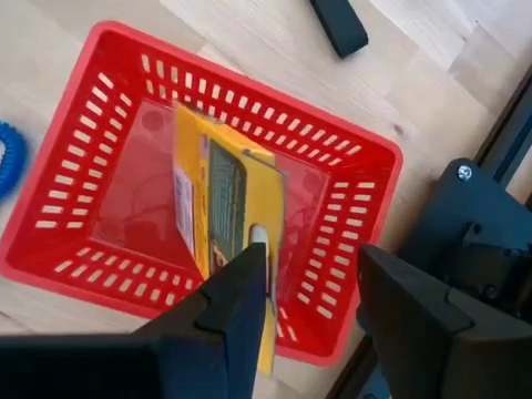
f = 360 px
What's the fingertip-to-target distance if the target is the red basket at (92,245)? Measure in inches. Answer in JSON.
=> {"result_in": 5.5}
